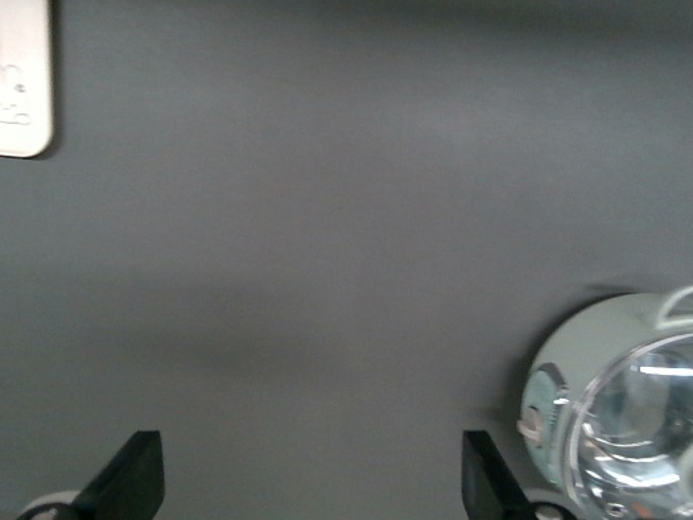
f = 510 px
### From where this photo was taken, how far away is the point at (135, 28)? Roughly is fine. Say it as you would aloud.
twenty-two inches

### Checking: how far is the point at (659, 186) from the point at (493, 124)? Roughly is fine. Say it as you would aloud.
eight inches

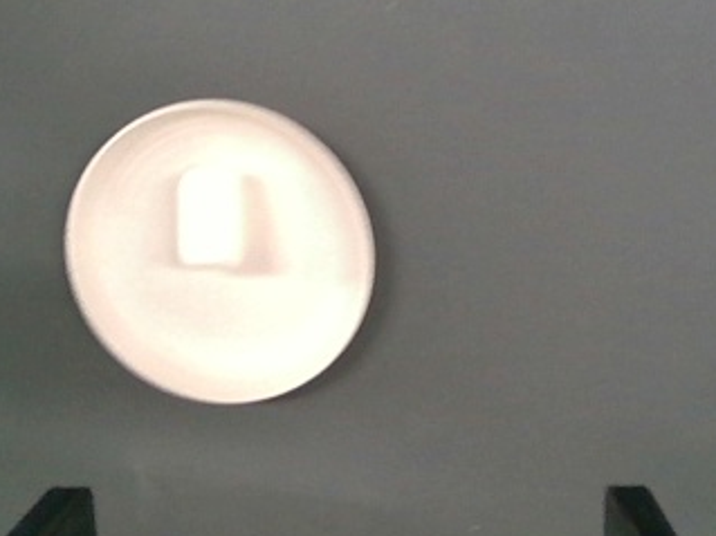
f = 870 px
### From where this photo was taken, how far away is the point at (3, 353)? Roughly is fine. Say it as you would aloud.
twenty-four inches

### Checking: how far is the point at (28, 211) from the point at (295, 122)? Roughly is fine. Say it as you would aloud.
eight inches

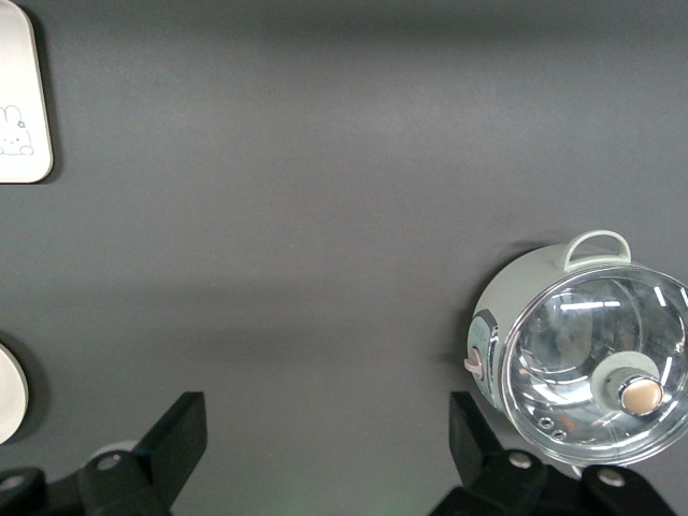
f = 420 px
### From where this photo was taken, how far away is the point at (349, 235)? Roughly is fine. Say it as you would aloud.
twenty-two inches

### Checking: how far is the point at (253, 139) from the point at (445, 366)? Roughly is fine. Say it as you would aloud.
sixteen inches

